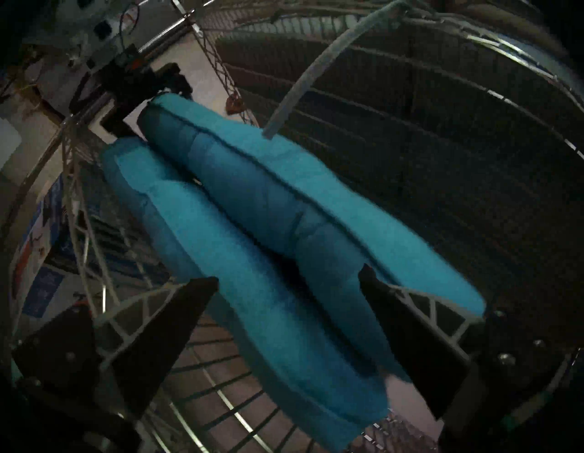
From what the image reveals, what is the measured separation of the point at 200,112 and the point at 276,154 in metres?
0.14

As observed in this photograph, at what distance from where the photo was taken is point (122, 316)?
0.217ft

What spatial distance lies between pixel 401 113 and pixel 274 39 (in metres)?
0.25

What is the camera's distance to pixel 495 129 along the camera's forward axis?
0.673 feet

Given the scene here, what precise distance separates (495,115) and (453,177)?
0.14 metres

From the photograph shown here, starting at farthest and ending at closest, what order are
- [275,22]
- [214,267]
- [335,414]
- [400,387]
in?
1. [400,387]
2. [275,22]
3. [214,267]
4. [335,414]

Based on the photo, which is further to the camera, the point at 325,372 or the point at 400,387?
the point at 400,387

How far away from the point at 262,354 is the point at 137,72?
0.33 meters

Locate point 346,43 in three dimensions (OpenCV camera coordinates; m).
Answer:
(0.044, -0.136, 0.152)

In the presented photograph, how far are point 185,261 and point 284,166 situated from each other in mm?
132

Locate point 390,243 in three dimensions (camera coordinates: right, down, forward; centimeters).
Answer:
(6.6, 1.4, 14.1)

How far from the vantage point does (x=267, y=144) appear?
0.21m

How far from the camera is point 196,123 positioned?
24.9 cm

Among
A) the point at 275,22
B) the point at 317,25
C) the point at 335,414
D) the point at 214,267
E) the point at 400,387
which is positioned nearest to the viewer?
the point at 335,414

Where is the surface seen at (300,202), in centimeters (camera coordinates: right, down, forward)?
(0.9, -1.5, 17.7)

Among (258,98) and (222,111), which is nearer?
(258,98)

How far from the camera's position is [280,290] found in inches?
7.91

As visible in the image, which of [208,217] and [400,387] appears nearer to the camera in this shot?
[208,217]

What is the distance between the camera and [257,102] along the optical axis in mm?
587

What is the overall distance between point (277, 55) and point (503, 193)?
43.3cm

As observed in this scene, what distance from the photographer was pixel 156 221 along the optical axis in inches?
9.14

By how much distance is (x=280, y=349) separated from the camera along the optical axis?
0.541 feet

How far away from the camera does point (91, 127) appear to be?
151.3 cm
